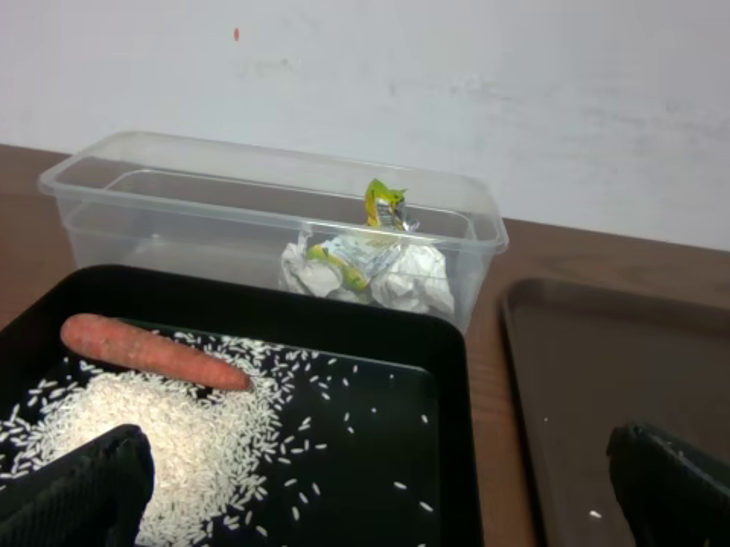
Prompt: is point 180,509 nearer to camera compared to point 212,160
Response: Yes

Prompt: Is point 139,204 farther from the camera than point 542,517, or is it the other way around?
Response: Point 139,204

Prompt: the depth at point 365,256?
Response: 34.2 cm

